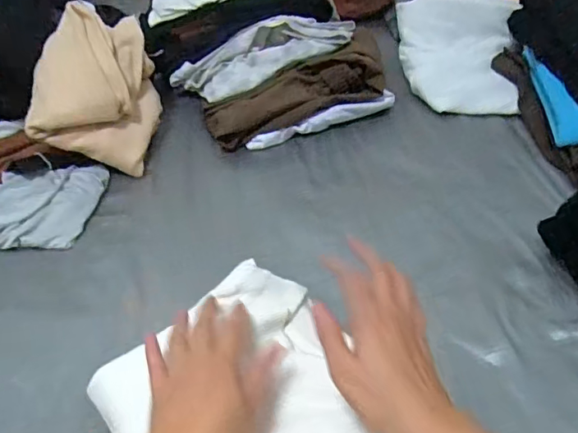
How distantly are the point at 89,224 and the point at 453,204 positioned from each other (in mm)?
473

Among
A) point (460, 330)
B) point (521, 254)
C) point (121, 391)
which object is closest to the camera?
point (121, 391)

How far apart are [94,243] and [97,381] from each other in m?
0.23

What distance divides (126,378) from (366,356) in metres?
0.23

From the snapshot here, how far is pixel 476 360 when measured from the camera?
1.625 ft

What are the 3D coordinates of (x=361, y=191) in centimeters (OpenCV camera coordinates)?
(9.8, -3.3, 68.3)

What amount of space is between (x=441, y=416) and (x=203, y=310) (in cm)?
22.3

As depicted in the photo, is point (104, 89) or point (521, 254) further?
point (104, 89)

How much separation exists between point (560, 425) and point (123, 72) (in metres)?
0.67

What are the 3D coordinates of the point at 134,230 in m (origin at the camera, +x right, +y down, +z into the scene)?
(-0.199, 0.018, 0.649)

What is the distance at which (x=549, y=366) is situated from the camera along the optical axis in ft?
1.59

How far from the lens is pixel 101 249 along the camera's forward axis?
62.9 cm

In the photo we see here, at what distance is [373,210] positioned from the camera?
65.5cm

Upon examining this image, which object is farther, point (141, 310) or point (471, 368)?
point (141, 310)

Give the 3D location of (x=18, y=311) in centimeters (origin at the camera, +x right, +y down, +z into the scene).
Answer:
(-30.6, 10.8, 56.9)

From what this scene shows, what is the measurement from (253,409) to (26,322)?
31.5cm

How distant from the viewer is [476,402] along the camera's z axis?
0.47 meters

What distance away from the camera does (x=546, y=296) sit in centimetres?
53.9

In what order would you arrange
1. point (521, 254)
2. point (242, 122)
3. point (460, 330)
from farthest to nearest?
point (242, 122) > point (521, 254) > point (460, 330)

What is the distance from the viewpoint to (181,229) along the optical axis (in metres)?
0.65

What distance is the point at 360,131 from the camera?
2.532 ft

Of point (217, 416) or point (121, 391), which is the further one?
point (121, 391)

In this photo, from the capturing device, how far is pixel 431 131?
2.506ft
